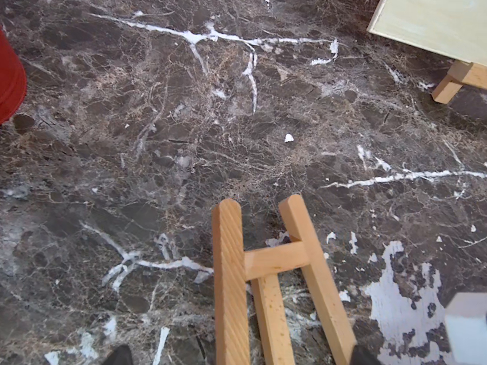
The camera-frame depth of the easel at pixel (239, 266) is 215 millimetres.
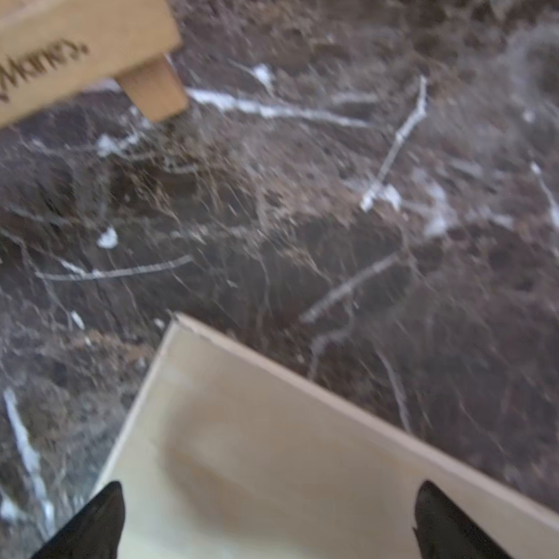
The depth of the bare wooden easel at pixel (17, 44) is 84 millimetres.
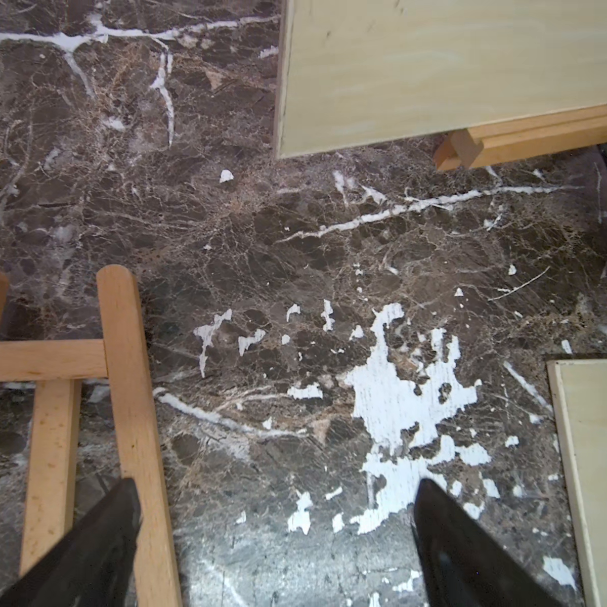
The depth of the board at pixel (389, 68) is 161 millimetres.
